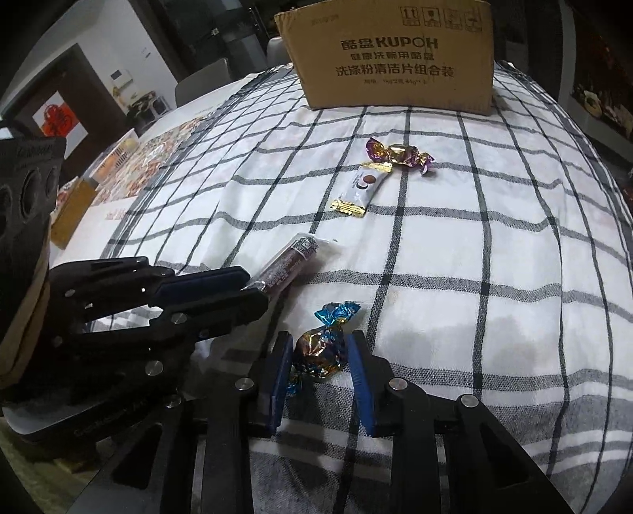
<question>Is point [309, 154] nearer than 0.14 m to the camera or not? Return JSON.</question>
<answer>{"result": false}</answer>
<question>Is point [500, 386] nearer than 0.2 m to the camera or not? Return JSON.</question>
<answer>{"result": true}</answer>
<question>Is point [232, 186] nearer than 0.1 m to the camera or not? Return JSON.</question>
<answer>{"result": false}</answer>
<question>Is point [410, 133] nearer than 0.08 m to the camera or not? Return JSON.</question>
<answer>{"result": false}</answer>
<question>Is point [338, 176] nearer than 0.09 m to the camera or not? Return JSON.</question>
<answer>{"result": false}</answer>
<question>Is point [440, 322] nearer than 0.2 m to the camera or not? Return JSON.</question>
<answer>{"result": true}</answer>
